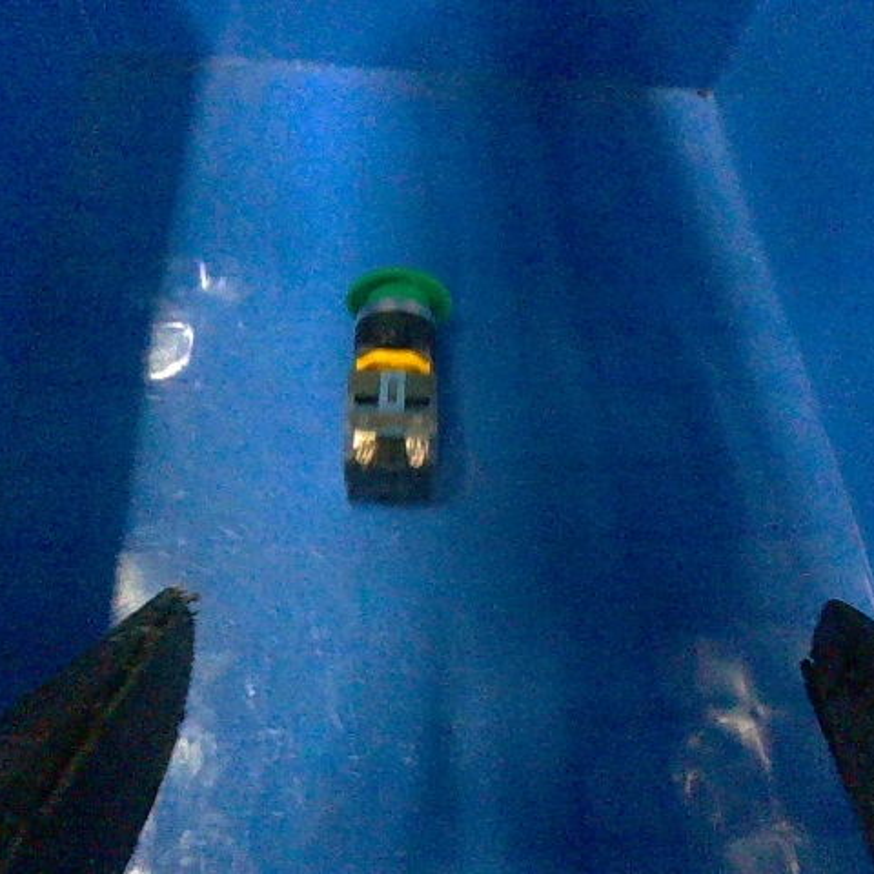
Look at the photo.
Could you work out how far sideways the hand has to go to line up with the green button at <394, 383>?
1) right 1.0 inches
2) left 1.0 inches
2) left 1.0 inches
Tool tip moves 14 inches along its heading. Still short of the green button at <394, 383> afterwards?
1) Yes
2) No
2) No
